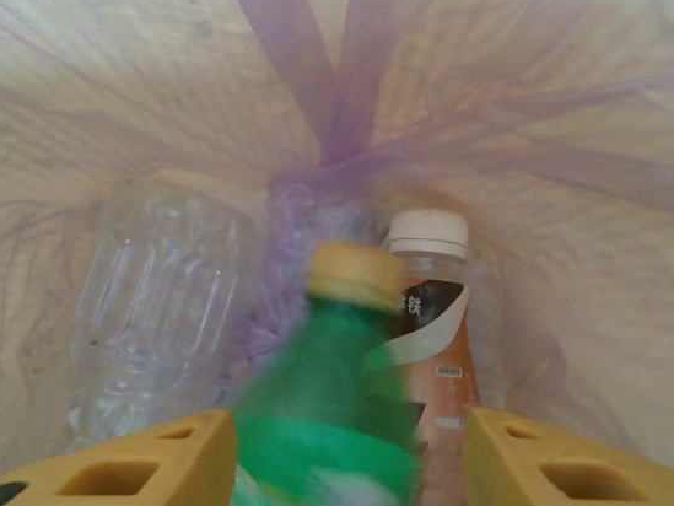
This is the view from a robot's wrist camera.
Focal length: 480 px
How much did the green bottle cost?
Can't tell from the photo

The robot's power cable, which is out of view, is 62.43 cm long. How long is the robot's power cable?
62.43 cm

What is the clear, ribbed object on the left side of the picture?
A clear plastic bottle

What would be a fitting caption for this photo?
Gripper among plastic bottles in a translucent bag

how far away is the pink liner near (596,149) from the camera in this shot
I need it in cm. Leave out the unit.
10.8

